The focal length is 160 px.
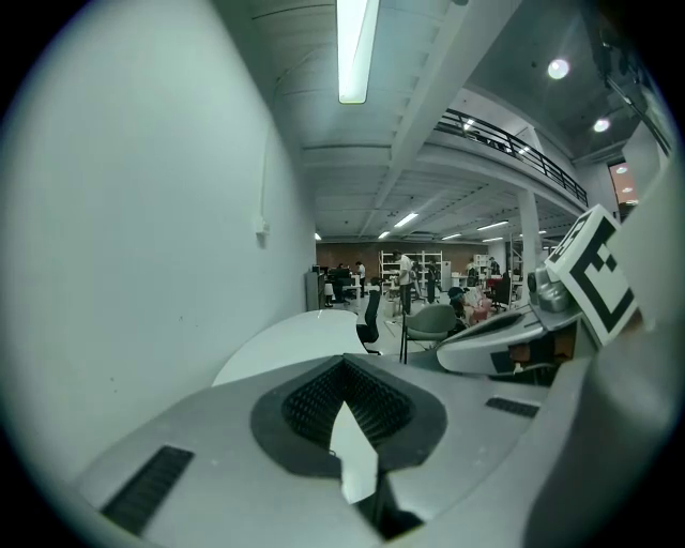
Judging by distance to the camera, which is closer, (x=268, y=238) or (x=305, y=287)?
(x=268, y=238)

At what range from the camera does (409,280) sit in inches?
140.50

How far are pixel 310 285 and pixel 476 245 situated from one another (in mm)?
5532

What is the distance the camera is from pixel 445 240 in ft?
14.530

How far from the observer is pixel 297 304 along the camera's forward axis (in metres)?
1.566

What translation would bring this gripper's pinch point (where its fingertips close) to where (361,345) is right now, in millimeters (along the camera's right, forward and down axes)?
(88, 586, 254)

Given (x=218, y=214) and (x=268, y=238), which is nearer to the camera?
(x=218, y=214)

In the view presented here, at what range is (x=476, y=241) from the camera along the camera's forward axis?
171.69 inches

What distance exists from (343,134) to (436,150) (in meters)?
1.189

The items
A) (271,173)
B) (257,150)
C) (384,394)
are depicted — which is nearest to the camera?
(384,394)

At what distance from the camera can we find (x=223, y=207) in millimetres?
531

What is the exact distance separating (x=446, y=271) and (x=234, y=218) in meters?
5.261

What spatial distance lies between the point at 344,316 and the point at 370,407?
1.069 m

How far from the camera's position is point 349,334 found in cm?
81.2

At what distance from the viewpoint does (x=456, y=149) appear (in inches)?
60.96

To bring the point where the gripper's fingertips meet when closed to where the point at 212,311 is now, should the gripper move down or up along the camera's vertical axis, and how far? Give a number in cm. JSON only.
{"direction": "down", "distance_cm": 7.1}

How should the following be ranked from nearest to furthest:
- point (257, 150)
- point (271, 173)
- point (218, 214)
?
point (218, 214) < point (257, 150) < point (271, 173)

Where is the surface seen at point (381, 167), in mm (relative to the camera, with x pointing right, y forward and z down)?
(639, 2173, -1688)

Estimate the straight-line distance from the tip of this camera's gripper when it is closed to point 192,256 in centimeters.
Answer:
56.4

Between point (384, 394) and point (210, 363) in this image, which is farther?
point (210, 363)

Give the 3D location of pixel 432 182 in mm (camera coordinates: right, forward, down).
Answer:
(1715, 2504, -1751)

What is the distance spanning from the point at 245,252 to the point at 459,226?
19.082 ft

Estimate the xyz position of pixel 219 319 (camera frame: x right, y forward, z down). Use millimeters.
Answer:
(-451, 519, 160)

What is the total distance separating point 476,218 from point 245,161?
5.936 meters

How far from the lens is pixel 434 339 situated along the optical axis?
52.81 inches

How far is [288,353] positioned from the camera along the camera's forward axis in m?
0.615

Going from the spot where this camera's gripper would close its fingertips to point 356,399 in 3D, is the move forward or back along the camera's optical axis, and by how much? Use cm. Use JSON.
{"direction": "back", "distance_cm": 2.8}
